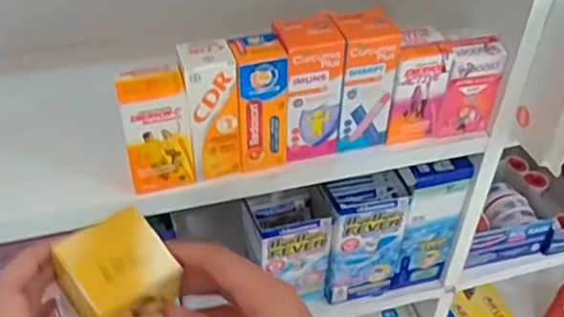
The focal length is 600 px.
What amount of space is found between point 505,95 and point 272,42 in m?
0.22

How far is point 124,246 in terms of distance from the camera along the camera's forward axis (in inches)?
12.49

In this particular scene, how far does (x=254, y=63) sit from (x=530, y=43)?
8.97 inches

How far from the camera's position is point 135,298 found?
1.015 feet

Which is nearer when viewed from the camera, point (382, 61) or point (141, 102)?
point (141, 102)

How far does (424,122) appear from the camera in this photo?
52.3cm

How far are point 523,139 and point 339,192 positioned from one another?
17.9 cm

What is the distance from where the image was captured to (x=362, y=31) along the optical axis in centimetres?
45.7

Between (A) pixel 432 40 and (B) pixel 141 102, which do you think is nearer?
(B) pixel 141 102

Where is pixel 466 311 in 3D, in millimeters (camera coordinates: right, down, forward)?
(273, 226, 891)

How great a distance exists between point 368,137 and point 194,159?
0.499 ft

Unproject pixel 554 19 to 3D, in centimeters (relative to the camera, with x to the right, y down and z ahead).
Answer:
(21.0, -10.7, 45.7)

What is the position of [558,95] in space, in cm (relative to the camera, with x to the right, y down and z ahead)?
(22.1, -5.0, 47.5)

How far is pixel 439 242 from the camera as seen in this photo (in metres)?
0.64

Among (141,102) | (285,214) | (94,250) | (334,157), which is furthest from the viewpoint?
(285,214)

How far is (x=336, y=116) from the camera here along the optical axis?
19.35 inches

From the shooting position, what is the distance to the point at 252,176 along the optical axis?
50.1 centimetres

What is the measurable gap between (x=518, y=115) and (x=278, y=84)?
223 mm

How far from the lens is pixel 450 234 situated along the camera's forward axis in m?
0.64

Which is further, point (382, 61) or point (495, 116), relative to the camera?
point (495, 116)

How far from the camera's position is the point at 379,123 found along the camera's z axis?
1.675 ft

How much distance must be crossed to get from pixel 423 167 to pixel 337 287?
164mm

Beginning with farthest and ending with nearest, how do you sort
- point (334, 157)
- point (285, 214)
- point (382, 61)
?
point (285, 214) → point (334, 157) → point (382, 61)
